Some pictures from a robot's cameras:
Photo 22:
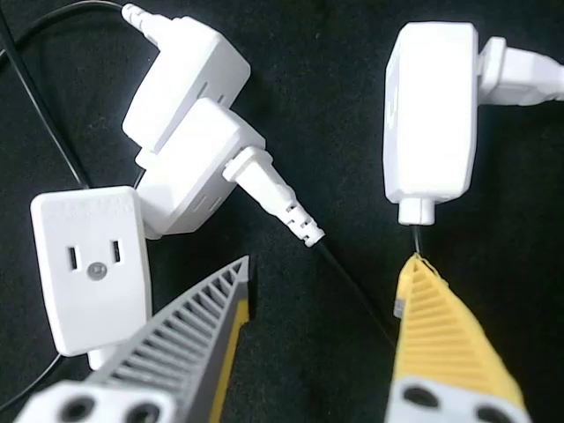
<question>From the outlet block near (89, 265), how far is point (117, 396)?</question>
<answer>About 5.7cm</answer>
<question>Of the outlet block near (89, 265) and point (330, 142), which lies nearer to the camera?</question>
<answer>The outlet block near (89, 265)</answer>
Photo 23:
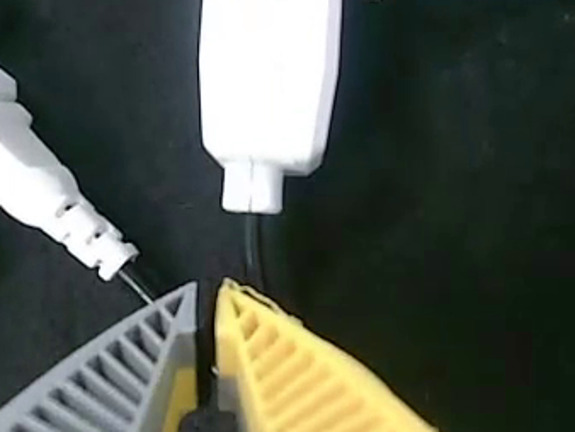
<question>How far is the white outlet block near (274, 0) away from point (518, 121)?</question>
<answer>About 5.0cm</answer>
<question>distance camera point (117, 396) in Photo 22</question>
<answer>About 7.2cm</answer>
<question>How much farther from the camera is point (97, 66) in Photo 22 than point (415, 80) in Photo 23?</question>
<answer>5.3cm</answer>
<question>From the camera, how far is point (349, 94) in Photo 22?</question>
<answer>About 14.7cm</answer>
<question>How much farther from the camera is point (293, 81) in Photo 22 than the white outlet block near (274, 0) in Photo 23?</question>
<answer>4.5cm</answer>
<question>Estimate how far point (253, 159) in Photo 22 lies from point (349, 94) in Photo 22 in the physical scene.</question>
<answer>About 4.5cm</answer>
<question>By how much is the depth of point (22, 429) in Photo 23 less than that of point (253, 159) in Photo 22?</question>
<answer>4.2cm</answer>
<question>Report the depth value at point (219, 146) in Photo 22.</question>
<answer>About 13.1cm</answer>
